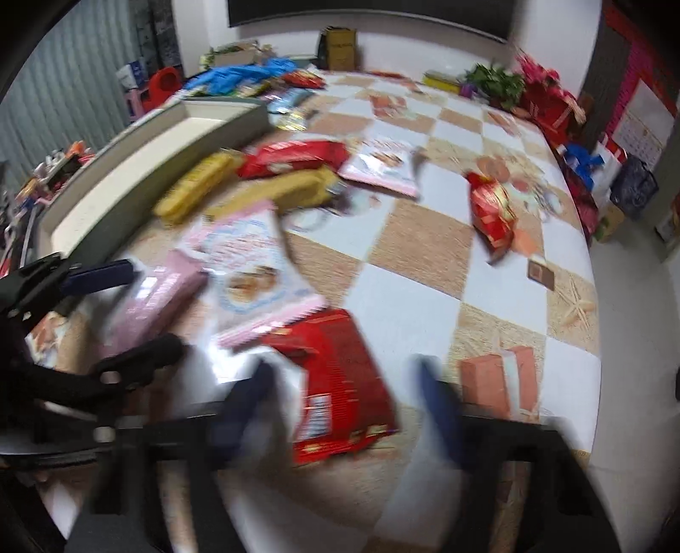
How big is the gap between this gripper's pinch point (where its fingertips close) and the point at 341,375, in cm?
3.3

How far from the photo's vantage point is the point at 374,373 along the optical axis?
110 millimetres

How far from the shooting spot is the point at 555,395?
0.350 feet

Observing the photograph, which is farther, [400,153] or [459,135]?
[459,135]

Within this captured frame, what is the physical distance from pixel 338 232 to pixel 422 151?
138 millimetres

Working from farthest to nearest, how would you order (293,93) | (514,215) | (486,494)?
(293,93), (514,215), (486,494)

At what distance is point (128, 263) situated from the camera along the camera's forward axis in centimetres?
13.4

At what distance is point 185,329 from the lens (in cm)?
12.8

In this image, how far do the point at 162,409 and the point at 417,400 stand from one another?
13.1 cm

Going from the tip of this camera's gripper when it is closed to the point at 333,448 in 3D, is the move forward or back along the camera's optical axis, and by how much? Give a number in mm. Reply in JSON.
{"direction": "back", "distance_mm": 39}

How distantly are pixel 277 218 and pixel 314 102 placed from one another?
0.776ft

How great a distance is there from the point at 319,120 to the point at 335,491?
325mm

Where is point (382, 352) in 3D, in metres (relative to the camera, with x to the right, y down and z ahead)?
(0.019, 0.030, 0.125)

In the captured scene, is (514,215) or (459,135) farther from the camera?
(459,135)

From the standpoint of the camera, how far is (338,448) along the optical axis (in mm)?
91

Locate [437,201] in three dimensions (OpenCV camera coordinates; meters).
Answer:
(0.071, -0.068, 0.182)

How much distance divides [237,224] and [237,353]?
72 millimetres

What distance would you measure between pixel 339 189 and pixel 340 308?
0.079m

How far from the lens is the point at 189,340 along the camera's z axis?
0.125 m

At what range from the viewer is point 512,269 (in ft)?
0.497

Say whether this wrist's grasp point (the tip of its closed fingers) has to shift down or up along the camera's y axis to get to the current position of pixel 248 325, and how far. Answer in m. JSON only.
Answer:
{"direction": "up", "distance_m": 0.020}

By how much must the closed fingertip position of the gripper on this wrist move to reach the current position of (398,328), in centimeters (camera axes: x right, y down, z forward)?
(2.7, -1.7, 0.2)

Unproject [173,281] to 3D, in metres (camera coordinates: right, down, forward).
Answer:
(-0.097, -0.006, 0.128)

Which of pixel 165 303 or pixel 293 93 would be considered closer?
pixel 165 303

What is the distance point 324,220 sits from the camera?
0.168 metres

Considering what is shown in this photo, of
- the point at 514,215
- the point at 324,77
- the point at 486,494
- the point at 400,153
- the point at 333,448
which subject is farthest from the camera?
the point at 324,77

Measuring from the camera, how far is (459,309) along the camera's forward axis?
137 millimetres
